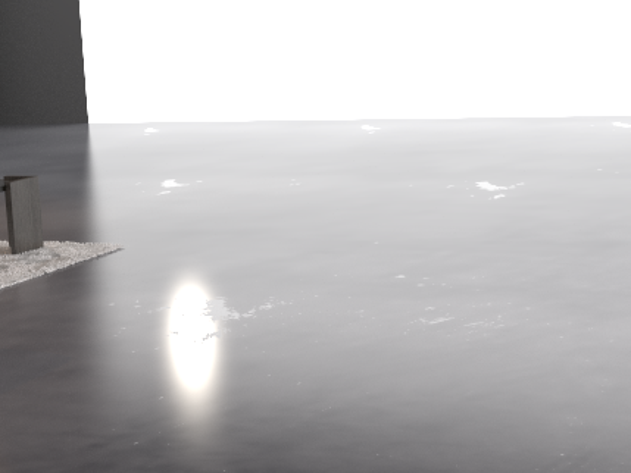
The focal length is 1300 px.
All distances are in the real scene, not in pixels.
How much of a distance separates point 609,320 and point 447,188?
2.37 metres

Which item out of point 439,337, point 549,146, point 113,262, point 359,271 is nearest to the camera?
point 439,337

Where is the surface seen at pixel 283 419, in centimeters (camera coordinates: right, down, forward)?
(-6, 39, 293)

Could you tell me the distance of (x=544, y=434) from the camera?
2.67m

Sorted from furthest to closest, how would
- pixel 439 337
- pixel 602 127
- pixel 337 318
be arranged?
pixel 602 127 → pixel 337 318 → pixel 439 337

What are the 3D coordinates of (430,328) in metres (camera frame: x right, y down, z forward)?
(0.31, 0.24, 3.54)

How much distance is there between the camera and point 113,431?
2.96m

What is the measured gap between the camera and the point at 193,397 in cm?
314

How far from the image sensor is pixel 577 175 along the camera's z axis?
19.1 ft

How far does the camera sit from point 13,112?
10412 mm

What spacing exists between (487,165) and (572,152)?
53cm

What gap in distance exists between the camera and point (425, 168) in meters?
6.43

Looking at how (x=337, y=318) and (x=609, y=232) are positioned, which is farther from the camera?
(x=609, y=232)

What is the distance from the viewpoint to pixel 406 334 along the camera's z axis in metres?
3.50

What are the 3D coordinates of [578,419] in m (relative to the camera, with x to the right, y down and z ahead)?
(0.55, 0.38, 2.74)

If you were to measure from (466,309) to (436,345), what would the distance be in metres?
0.36

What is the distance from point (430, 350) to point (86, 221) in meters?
2.68

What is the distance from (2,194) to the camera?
6649 millimetres

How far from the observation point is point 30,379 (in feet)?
11.2

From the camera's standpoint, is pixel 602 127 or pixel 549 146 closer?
pixel 549 146

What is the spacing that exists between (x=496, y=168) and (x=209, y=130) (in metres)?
3.15

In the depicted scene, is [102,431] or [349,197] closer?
[102,431]

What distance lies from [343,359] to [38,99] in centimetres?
740
